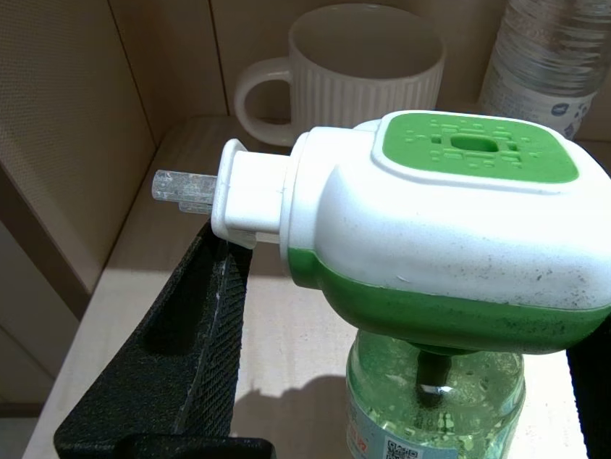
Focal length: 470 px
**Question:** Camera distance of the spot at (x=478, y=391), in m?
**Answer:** ~0.091 m

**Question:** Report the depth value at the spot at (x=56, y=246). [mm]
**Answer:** ~246 mm

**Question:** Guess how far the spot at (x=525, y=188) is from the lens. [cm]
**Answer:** ~6.1 cm

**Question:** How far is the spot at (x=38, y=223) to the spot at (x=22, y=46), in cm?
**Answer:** ~7.7 cm

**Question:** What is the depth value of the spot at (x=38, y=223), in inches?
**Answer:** ~9.1 in

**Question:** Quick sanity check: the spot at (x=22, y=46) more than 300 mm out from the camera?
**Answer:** No

